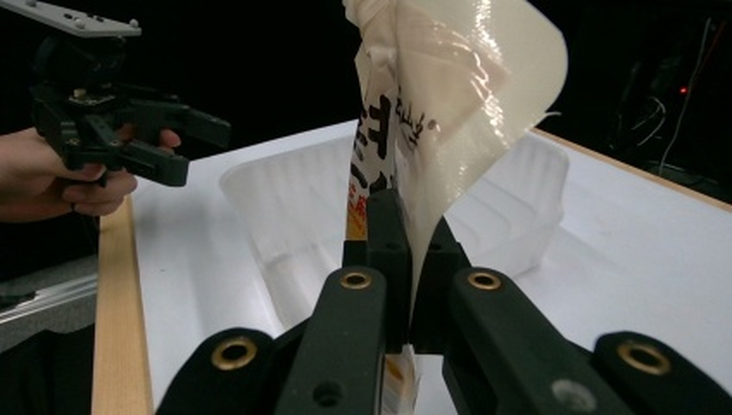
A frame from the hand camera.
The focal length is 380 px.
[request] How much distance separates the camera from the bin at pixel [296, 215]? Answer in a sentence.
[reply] The picture puts the bin at pixel [296, 215] at a depth of 0.319 meters.
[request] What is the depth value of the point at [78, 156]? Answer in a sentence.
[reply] The camera sees the point at [78, 156] at a depth of 0.241 meters.
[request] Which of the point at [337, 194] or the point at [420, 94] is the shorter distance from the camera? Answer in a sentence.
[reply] Out of the point at [337, 194] and the point at [420, 94], closest to the camera is the point at [420, 94].
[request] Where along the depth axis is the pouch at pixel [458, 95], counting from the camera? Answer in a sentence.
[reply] Along the camera's viewing axis, the pouch at pixel [458, 95] is 0.076 meters out.
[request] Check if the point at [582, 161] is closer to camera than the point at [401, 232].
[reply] No
